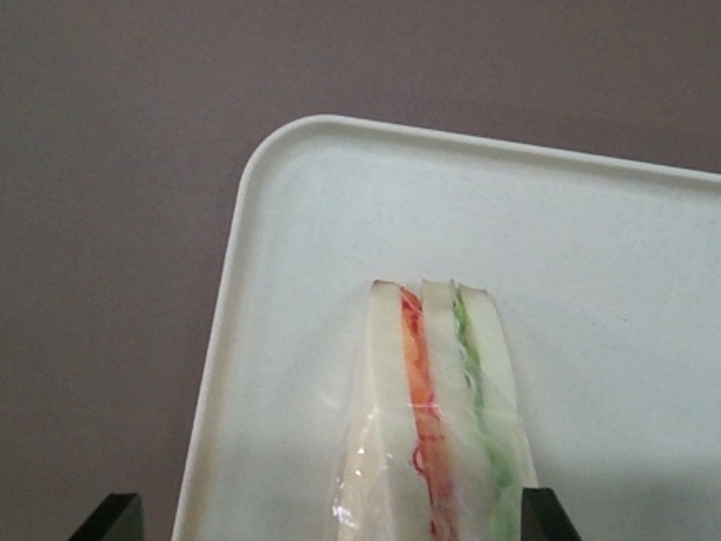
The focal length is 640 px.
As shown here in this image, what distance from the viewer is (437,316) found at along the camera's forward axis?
0.230 metres

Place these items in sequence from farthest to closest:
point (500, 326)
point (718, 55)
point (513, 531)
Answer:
point (718, 55) > point (500, 326) > point (513, 531)

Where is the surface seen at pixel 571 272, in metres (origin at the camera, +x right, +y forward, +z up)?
(0.082, 0.247, -0.001)

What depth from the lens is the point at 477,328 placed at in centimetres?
22.9

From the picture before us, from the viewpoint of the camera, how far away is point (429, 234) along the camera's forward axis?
253 millimetres

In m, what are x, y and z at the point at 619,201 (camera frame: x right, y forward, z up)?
(0.102, 0.249, 0.027)

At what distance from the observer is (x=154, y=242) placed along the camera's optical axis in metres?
0.264

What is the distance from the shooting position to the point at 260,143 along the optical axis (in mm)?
265

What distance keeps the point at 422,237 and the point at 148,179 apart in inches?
4.56

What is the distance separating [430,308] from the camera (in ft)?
0.769

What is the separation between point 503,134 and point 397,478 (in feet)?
0.482

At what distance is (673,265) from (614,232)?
0.085ft

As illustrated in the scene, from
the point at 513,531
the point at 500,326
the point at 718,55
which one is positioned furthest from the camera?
the point at 718,55

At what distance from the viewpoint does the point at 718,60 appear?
255 millimetres

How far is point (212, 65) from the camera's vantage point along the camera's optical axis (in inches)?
10.62

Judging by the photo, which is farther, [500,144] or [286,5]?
[286,5]

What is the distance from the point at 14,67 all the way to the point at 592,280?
0.843ft

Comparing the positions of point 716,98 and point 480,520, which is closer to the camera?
point 480,520

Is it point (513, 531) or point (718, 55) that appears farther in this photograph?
point (718, 55)

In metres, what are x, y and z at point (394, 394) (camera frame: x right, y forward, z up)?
(0.011, 0.199, -0.038)

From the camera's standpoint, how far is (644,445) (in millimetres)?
239

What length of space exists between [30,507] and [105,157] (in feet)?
0.470

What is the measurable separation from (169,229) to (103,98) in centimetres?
6.4
